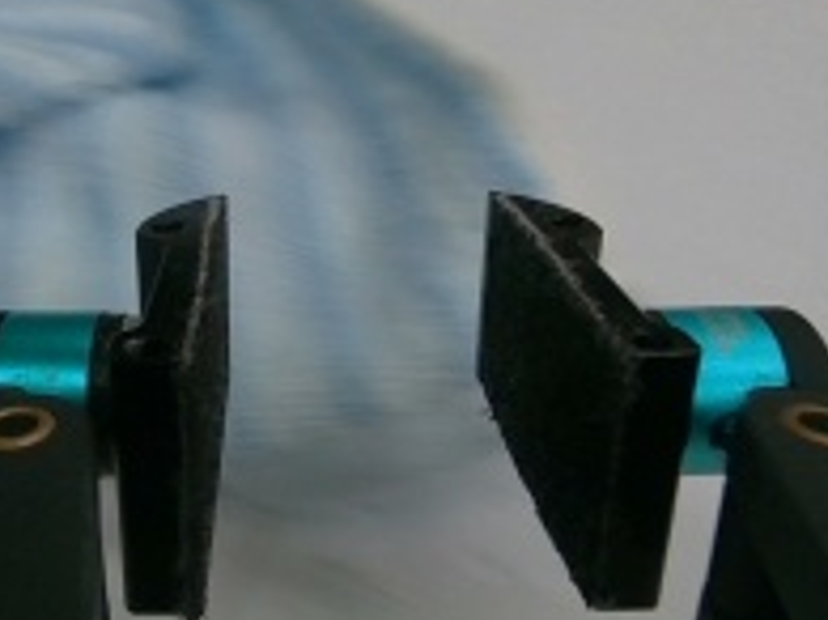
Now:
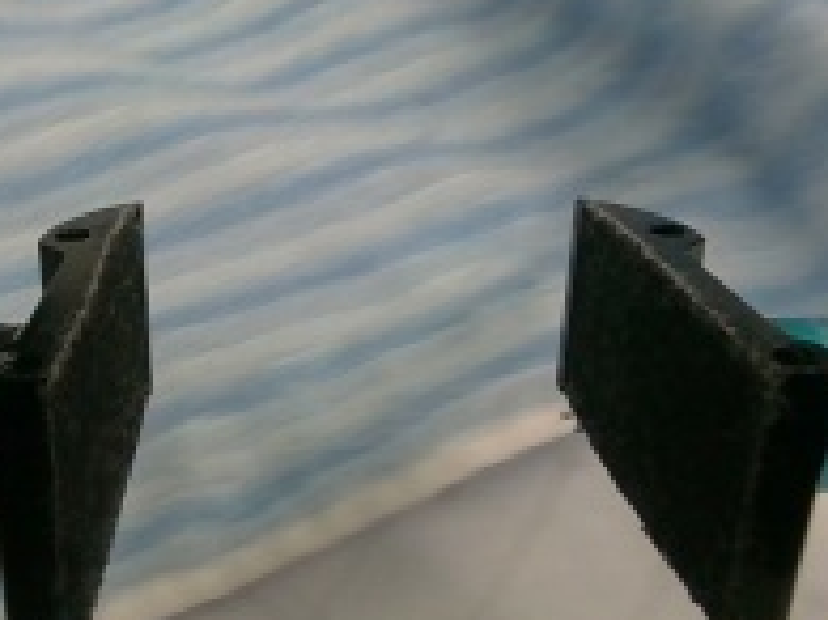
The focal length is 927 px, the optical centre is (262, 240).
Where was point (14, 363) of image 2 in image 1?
on the gripper
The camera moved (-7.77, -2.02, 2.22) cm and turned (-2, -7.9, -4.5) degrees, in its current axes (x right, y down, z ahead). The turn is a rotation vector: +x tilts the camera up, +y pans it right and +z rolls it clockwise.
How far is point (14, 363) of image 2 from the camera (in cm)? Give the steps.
Match in image 1: it moves with the camera, so can't triangulate
Depth by eye ≈ 7.6 cm
